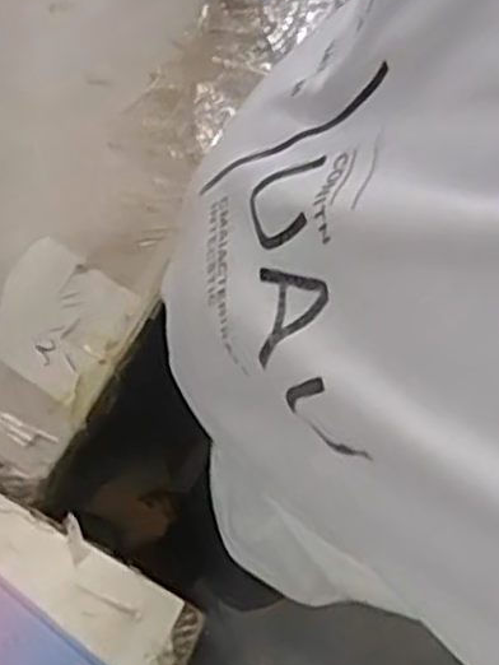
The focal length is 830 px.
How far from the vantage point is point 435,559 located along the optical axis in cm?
27.0

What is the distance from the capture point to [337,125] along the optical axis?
0.318 meters

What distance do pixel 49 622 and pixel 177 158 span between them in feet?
1.163

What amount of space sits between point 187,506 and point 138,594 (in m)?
0.708

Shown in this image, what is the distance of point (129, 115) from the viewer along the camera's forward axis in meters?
0.676

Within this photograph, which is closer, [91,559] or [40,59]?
[91,559]

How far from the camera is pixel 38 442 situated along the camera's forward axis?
0.599 m

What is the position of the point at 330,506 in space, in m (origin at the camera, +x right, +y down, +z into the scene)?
(0.030, 0.066, 0.337)

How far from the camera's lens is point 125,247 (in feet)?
2.118

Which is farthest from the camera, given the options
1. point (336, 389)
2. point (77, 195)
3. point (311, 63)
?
point (77, 195)

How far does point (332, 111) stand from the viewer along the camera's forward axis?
0.323 m

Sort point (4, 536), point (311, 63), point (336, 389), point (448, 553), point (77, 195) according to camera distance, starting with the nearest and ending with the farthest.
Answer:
point (448, 553)
point (336, 389)
point (311, 63)
point (4, 536)
point (77, 195)

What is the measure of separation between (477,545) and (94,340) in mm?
422

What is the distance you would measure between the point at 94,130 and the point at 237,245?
356 millimetres

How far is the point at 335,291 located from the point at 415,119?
0.064 metres

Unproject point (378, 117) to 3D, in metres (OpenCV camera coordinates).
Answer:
(0.046, -0.077, 0.293)

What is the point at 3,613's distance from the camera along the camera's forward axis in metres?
0.559

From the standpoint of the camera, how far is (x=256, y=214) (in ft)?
1.131

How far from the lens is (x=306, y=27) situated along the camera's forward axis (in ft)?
2.334

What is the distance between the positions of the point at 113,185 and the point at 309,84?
34.2 cm

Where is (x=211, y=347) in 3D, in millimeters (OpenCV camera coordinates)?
(-18, 6, 386)

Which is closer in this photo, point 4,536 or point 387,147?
point 387,147

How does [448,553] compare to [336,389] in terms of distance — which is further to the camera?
[336,389]
